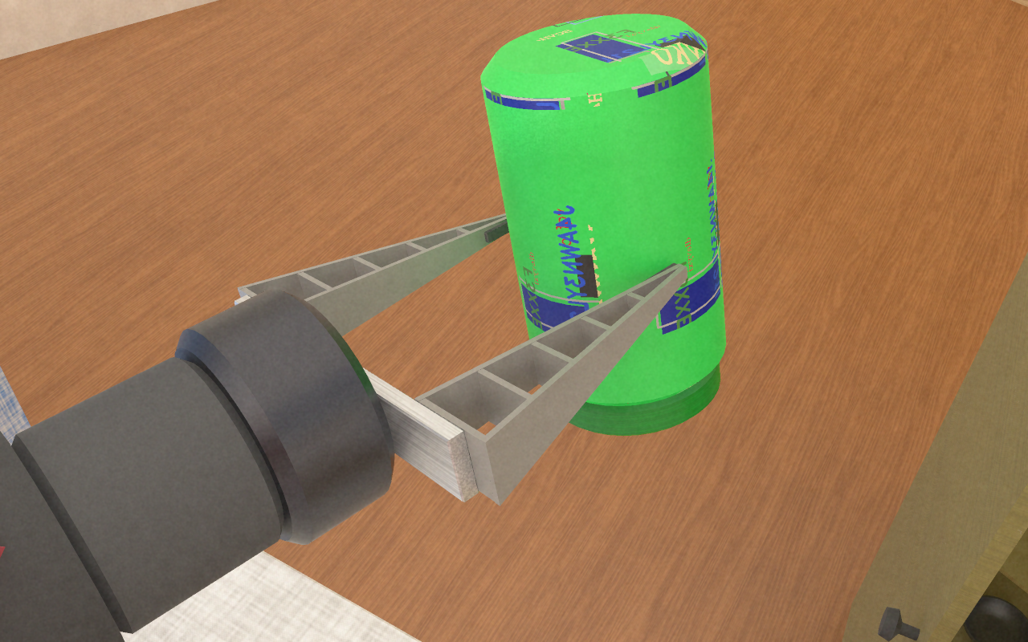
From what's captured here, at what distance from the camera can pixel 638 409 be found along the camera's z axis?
37.0 cm

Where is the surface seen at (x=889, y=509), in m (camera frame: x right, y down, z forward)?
(0.573, 0.289, 1.454)

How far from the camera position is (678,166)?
32.3 centimetres

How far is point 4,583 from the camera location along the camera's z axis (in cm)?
22.5

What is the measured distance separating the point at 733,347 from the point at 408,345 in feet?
1.91

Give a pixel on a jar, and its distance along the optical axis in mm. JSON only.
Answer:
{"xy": [615, 199], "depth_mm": 321}

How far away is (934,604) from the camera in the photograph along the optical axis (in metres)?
0.75

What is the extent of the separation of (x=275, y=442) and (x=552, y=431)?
79mm

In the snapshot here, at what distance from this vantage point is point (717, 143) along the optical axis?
2190mm

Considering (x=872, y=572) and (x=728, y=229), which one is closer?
(x=872, y=572)

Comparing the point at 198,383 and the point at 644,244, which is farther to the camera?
the point at 644,244

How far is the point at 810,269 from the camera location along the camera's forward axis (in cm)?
186.7

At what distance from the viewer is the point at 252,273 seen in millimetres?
1829

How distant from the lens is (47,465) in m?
0.24

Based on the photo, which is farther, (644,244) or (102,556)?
(644,244)

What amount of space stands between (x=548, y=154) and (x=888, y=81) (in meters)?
2.36

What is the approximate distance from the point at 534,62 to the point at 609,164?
4.4 cm

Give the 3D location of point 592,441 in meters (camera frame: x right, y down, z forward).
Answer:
(0.127, 0.196, 1.541)
